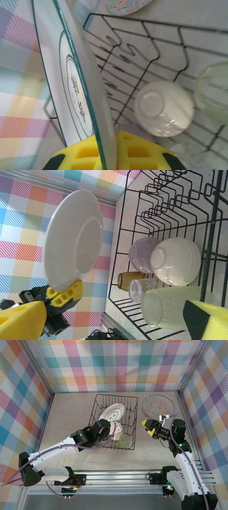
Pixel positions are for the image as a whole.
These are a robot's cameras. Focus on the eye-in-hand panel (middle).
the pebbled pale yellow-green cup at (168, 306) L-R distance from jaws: right 8.1 centimetres
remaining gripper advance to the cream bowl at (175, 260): 17.5 centimetres
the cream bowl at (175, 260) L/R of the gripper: right
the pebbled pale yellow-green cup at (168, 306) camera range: 20.7 centimetres
